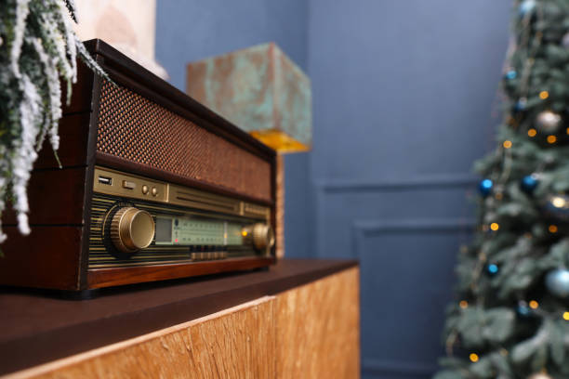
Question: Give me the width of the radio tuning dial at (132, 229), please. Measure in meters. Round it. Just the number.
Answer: 0.05

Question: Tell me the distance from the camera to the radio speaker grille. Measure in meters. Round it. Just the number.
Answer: 0.60

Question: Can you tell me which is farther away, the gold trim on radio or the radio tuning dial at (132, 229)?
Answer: gold trim on radio

